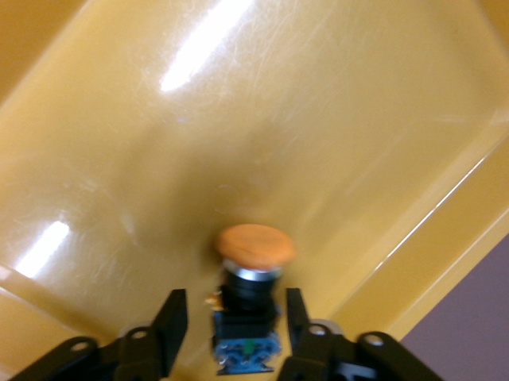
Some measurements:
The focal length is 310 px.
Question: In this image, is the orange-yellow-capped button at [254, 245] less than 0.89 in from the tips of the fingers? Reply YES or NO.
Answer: NO.

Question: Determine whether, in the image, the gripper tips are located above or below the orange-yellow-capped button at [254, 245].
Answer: Below.

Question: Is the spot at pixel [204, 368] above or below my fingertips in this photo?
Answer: Below.

